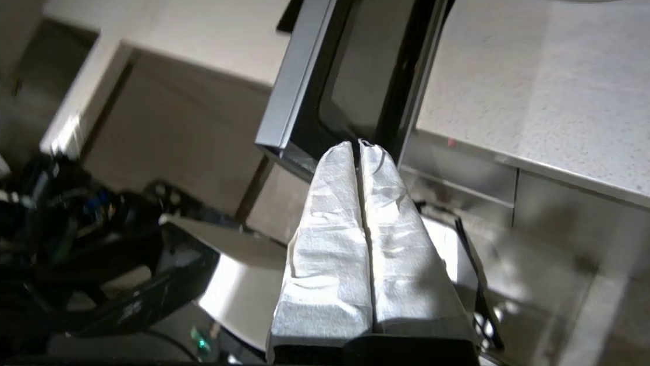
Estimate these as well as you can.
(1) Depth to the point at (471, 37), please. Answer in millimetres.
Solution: Depth: 533 millimetres.
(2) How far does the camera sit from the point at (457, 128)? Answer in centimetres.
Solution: 52.0 centimetres from the camera.
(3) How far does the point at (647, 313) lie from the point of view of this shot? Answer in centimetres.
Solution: I'd say 101.3 centimetres.
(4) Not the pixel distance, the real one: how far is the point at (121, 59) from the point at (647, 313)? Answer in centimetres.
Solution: Straight line: 157.3 centimetres.
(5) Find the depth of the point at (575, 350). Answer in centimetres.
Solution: Looks like 107.1 centimetres.
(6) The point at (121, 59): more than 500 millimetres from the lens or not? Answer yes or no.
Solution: Yes.
